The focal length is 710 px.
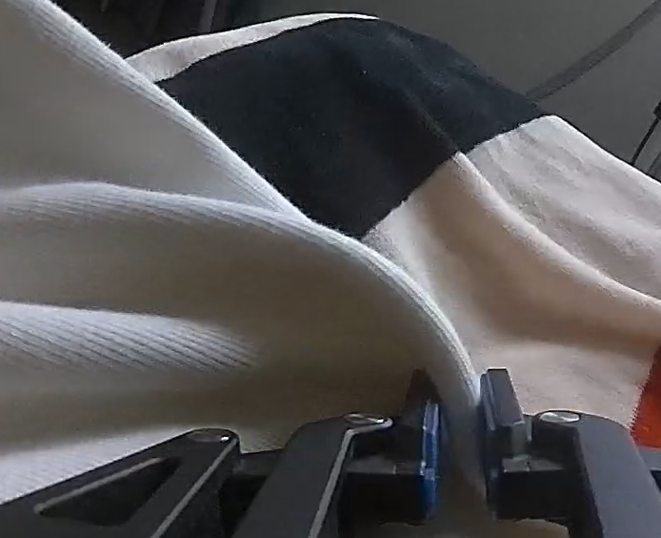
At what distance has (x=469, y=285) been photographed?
231 millimetres

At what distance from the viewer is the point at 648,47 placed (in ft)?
3.932

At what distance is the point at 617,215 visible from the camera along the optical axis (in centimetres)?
28.7

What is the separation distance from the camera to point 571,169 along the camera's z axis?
29.8 centimetres

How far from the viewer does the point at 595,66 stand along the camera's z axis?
1.263 meters

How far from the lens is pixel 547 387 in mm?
210

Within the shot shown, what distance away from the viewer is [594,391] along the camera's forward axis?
0.215 meters

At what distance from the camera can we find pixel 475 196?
25.0 centimetres

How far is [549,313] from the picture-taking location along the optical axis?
23.1cm
